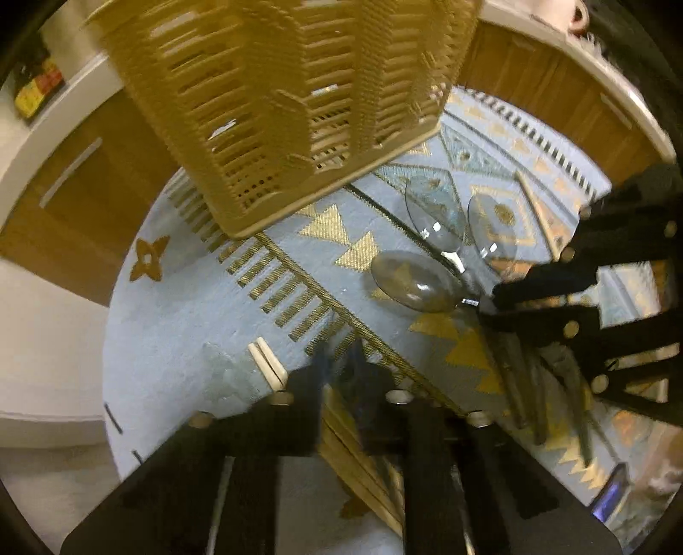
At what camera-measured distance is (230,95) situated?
0.068 meters

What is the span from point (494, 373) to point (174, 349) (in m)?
0.187

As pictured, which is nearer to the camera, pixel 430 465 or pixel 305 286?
pixel 430 465

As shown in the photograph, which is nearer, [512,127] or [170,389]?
[170,389]

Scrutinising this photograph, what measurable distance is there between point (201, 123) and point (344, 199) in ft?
0.334

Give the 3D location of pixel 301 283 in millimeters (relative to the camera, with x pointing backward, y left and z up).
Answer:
(-142, 22, 0)

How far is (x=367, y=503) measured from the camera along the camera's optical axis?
10.2cm

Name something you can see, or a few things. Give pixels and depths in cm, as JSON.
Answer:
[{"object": "grey spoon", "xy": [409, 278], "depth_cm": 14.3}, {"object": "round wooden table", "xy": [170, 320], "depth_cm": 13.3}, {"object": "tan slotted utensil basket", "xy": [273, 98], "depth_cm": 7.9}, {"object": "round blue patterned mat", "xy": [188, 299], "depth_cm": 13.7}]

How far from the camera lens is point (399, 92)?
0.368ft

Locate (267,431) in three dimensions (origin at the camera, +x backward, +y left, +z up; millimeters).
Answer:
(-70, 23, -46)

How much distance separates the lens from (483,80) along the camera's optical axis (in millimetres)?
440

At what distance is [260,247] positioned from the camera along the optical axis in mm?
148

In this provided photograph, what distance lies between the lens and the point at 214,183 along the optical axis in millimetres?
102

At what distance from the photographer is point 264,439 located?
6.7 centimetres

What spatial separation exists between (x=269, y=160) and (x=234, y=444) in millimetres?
116

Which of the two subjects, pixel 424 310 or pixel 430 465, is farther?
pixel 424 310

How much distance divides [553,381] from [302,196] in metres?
0.203

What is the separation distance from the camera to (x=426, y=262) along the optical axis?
147 millimetres
